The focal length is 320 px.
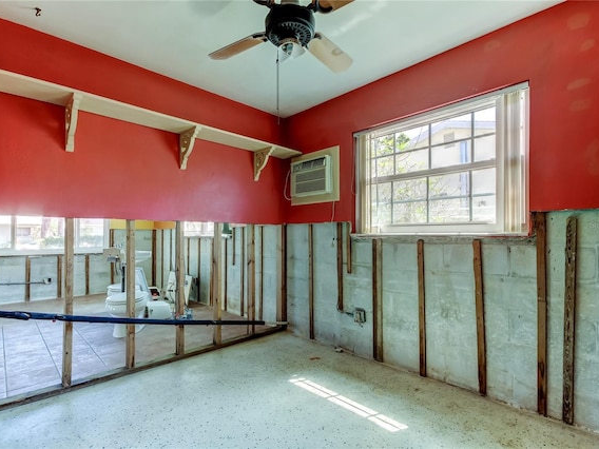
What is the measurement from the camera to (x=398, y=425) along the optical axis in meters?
2.09

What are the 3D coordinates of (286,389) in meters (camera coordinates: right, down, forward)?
(-0.11, 1.33, 2.54)

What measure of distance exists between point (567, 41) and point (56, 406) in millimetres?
4290

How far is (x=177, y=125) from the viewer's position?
2853mm

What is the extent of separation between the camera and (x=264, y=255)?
4295 millimetres

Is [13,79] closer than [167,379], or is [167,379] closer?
[13,79]

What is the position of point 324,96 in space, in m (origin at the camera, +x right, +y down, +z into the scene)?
(0.26, -1.40, 3.46)

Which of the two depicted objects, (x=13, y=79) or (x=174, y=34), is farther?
(x=174, y=34)

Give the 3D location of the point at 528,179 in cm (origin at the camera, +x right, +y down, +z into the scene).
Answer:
(162, -32, 229)

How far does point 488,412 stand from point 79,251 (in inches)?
256

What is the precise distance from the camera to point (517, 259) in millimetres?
2326

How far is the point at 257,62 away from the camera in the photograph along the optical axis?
9.01 feet

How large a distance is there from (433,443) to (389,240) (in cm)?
159

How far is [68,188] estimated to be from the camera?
7.96 ft

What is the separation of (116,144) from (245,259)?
2.31 m

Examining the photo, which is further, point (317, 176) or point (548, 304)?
point (317, 176)

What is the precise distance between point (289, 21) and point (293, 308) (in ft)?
10.2

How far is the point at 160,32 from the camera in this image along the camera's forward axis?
2334mm

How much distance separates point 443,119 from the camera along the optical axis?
280 cm

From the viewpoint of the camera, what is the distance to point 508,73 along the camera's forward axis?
2.36 m

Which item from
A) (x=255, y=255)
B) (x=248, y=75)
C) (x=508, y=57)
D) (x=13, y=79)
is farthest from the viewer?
(x=255, y=255)

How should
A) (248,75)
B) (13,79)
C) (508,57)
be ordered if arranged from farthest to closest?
(248,75) > (508,57) > (13,79)

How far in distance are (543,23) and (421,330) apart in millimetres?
2451
